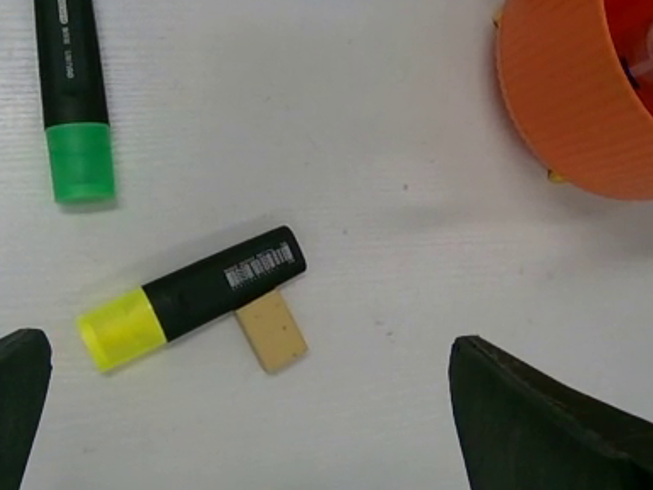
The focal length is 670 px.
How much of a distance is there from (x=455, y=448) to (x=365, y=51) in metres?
0.20

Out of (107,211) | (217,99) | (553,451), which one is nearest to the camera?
(553,451)

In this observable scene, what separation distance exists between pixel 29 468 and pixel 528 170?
0.927 feet

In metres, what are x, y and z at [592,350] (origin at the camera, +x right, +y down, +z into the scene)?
(0.141, 0.056, 0.362)

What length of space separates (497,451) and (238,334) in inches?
7.80

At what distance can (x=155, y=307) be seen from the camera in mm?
277

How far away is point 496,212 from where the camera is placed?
13.81 inches

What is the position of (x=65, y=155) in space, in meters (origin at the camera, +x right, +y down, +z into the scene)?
(-0.110, -0.038, 0.272)

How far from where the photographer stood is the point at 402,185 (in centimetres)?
33.5

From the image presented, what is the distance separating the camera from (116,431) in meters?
0.28

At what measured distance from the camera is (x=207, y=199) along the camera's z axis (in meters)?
0.30

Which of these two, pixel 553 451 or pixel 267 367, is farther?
pixel 267 367

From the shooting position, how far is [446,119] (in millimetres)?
346

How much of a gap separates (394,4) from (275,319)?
171 millimetres

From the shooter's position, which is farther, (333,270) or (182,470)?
(333,270)

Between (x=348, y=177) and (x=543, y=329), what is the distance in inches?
5.15

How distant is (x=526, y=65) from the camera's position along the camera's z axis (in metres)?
0.31

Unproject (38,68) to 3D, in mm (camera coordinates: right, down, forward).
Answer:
(-128, -78, 285)

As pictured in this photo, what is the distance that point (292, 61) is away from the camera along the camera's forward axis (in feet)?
1.06

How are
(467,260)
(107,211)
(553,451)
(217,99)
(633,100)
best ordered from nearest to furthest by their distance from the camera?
(553,451)
(633,100)
(107,211)
(217,99)
(467,260)

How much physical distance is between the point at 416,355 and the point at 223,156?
13.4cm

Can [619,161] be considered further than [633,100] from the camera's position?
Yes

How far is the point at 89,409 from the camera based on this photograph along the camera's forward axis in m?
0.28
